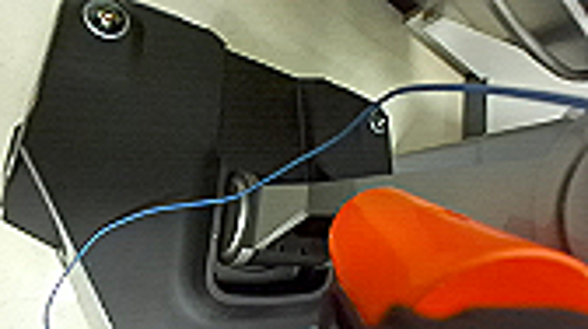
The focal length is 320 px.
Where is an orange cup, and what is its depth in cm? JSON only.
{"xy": [425, 260], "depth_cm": 11.1}
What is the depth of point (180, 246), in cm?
39.7
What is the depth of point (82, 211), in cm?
35.5
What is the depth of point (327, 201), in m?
0.308
